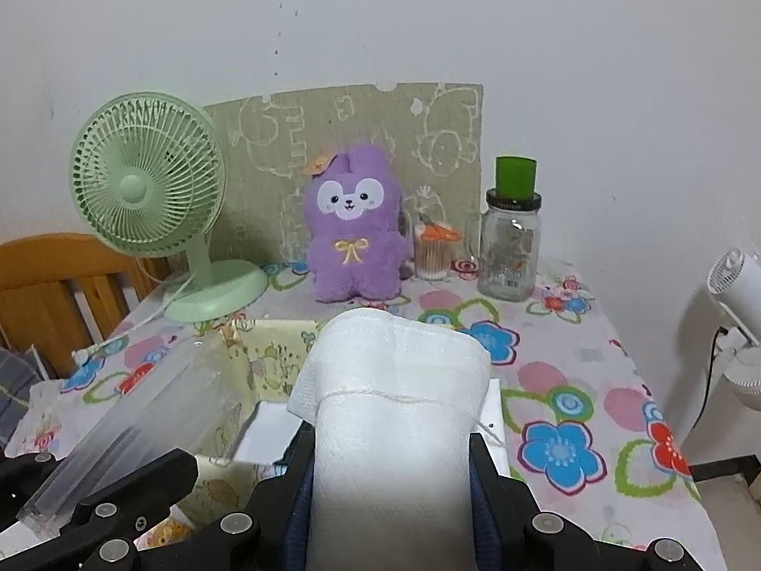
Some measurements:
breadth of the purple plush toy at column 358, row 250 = 12 centimetres
